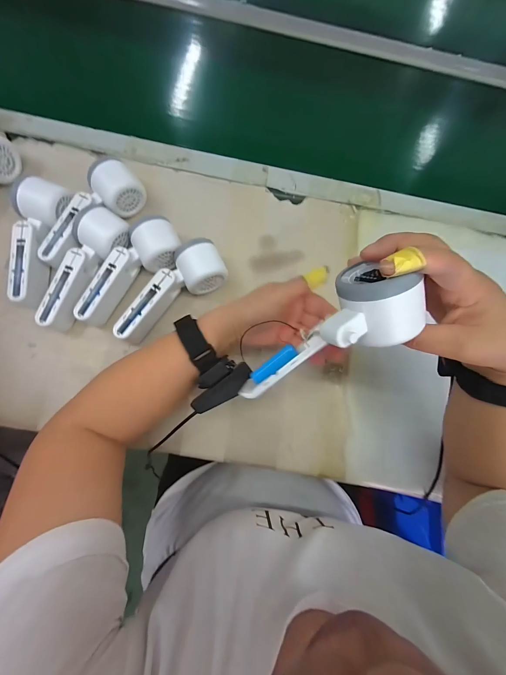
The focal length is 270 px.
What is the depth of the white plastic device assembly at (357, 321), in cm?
21.9
